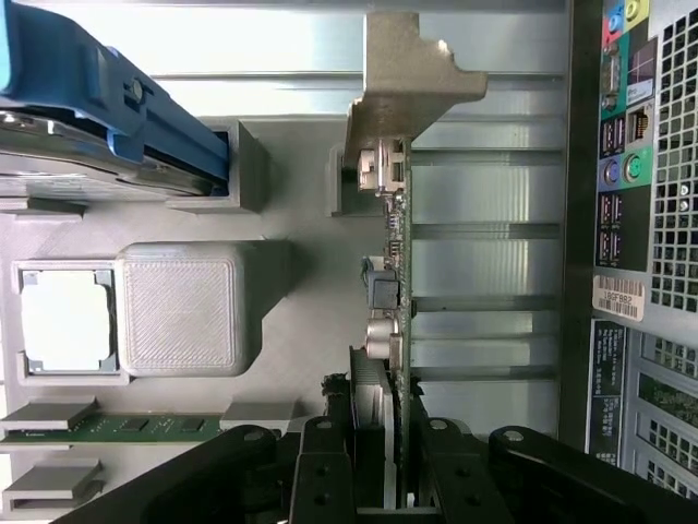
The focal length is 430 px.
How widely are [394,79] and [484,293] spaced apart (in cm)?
17.5

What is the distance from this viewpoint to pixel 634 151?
18.6 centimetres

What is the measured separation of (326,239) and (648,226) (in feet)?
0.48

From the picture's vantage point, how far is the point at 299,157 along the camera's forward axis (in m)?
0.23

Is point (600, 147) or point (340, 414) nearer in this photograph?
point (340, 414)

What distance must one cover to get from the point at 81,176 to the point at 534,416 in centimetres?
24.1

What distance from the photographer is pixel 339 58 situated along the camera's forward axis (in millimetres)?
223

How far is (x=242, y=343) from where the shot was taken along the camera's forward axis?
9.0 centimetres

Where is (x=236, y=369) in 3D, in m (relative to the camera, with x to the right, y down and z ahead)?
(-0.024, 0.022, 0.090)

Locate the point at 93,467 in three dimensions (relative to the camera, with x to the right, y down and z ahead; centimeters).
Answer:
(-13.8, 10.9, 23.0)

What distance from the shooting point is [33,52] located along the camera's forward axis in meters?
0.07

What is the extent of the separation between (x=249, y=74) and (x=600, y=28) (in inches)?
6.93

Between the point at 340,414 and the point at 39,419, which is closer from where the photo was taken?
the point at 340,414

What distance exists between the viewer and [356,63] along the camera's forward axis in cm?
22.4

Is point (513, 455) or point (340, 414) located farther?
point (340, 414)

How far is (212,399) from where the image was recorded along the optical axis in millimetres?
232

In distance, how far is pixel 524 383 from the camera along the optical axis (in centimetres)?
23.7
